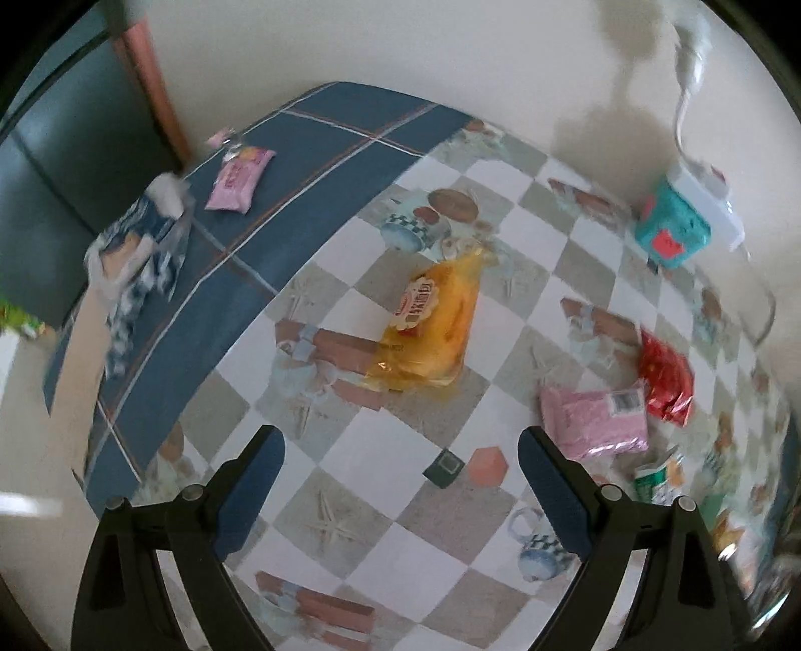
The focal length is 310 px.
the yellow bread packet at (424, 342) depth estimate ... 18.1 centimeters
range the patterned cloth at (432, 557) to the pink packet at (238, 179) ... 37.9 centimeters
the pink packet at (238, 179) distance to camera ... 25.4 centimeters
width of the yellow bread packet at (424, 342) ... 4.8 centimeters
the yellow bread packet at (424, 342) measured length ... 9.9 centimeters
